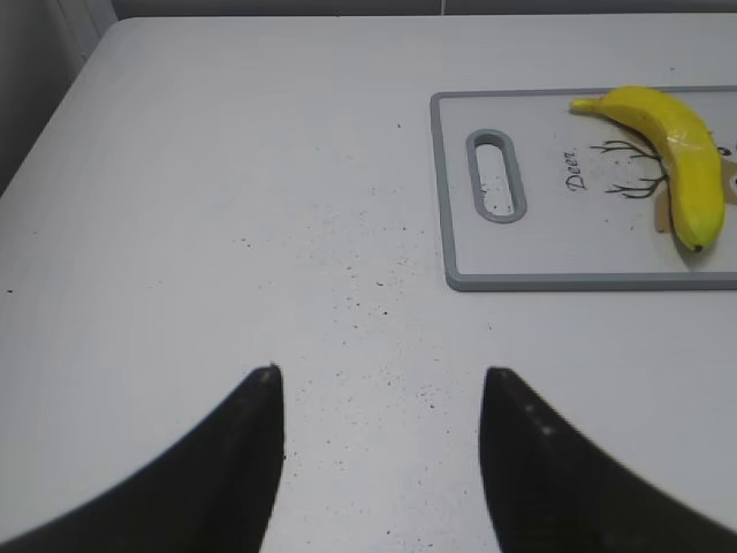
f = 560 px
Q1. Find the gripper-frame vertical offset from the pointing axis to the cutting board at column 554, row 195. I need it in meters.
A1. down 0.037

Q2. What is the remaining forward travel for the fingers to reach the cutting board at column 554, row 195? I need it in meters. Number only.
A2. 0.338

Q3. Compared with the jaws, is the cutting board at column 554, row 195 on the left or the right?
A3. right

